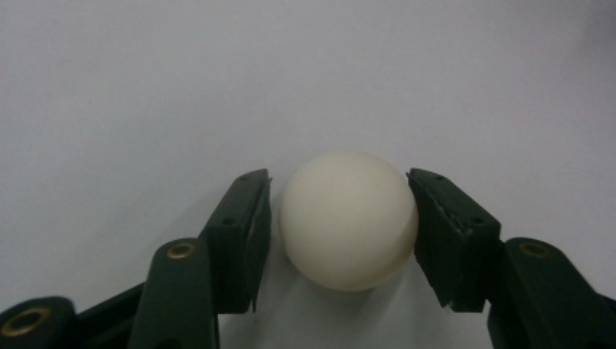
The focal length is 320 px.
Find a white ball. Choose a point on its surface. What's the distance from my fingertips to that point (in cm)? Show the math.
Where the fingertips would meet: at (335, 195), depth ≈ 11.4 cm
White ball: at (349, 220), depth ≈ 6.9 cm
Ahead = object depth - fingertip depth = 6.9 - 11.4 = -4.5 cm
Right of the fingertips ≈ -0.1 cm
Down from the fingertips ≈ 0.2 cm
Total distance = sqrt(ahead^2 + right^2 + down^2) = sqrt((-4.5)^2 + (-0.1)^2 + 0.2^2) = 4.5 cm
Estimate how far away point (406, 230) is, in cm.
7.7
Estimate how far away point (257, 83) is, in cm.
14.5
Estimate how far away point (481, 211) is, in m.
0.071
